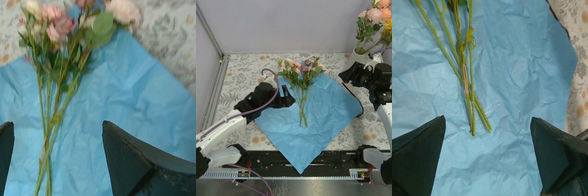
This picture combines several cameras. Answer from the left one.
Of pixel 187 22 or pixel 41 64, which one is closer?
pixel 187 22

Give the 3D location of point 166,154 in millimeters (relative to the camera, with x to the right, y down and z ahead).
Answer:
(27, 23, 92)

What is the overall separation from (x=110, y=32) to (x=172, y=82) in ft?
0.48

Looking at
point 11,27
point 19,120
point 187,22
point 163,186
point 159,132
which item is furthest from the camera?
point 11,27

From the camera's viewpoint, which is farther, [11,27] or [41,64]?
[11,27]

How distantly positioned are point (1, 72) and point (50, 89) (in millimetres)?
159

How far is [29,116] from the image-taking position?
1.637ft

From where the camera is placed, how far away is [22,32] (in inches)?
19.54

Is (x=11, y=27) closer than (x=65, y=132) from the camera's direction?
No

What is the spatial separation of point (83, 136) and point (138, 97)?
130 mm

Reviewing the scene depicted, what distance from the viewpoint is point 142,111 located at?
380 mm

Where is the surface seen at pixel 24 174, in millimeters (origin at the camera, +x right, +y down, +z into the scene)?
(-169, 178, 462)

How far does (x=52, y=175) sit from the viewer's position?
43.3cm

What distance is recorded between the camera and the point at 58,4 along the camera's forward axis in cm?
55.7

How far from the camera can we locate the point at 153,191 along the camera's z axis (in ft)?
0.24

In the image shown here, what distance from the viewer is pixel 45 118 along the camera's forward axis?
0.47m

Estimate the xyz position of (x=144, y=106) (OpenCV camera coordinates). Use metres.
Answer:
(0.076, 0.015, 0.381)

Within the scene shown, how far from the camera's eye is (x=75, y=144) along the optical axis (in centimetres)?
42.2

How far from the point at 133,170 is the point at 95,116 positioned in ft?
1.09

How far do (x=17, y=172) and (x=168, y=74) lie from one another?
385 mm

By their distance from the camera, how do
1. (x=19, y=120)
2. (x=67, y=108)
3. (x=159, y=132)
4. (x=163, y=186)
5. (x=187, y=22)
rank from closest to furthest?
(x=163, y=186)
(x=159, y=132)
(x=187, y=22)
(x=67, y=108)
(x=19, y=120)

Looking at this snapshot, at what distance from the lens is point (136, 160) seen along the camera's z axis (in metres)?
0.09

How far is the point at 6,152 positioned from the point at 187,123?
29.7 cm
